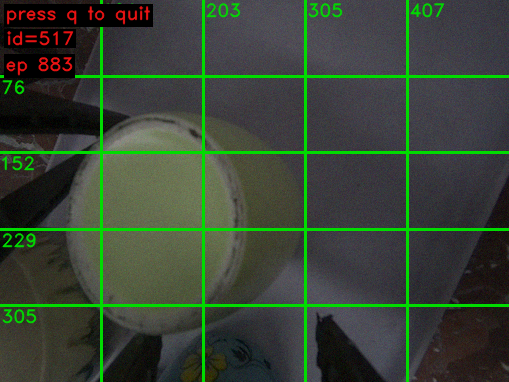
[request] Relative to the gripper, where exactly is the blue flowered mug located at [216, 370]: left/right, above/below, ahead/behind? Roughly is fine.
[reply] left 9 millimeters, down 51 millimeters, forward 15 millimeters
